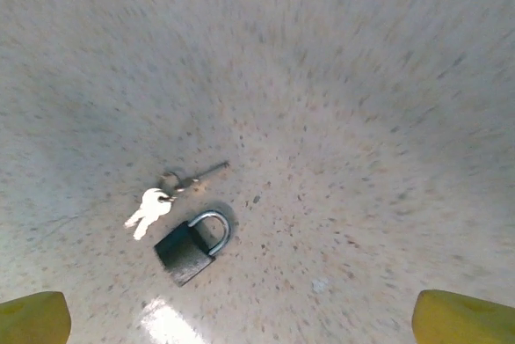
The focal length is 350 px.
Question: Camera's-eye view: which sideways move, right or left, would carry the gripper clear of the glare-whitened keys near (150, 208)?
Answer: right

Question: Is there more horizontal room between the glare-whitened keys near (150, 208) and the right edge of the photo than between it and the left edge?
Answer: yes

